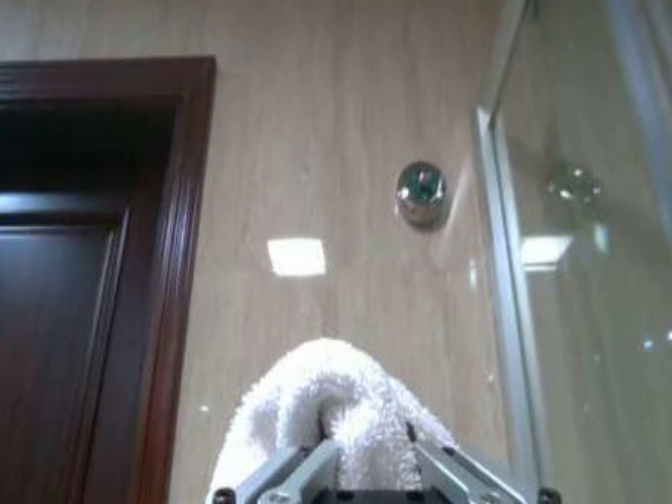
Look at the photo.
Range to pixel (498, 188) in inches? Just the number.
33.0

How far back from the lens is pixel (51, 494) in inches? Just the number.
31.7

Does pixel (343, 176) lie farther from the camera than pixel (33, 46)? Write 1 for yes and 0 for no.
0

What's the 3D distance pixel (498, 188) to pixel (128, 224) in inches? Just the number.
27.7

